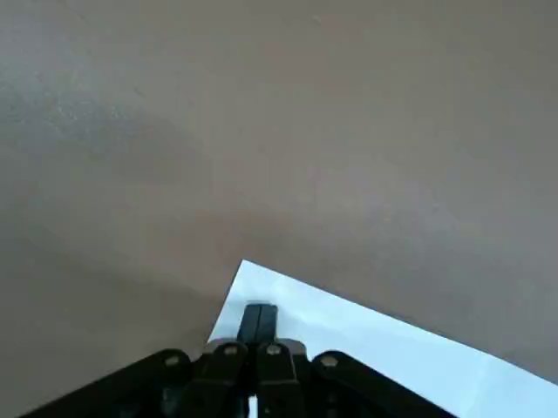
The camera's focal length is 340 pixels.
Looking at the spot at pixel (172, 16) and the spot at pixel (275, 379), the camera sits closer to the spot at pixel (275, 379).
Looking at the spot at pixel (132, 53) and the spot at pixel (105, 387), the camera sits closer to the spot at pixel (105, 387).
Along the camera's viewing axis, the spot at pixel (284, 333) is 16.0 cm out.
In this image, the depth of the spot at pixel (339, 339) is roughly 16.4 cm.
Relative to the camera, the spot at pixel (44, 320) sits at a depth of 14.4 cm.
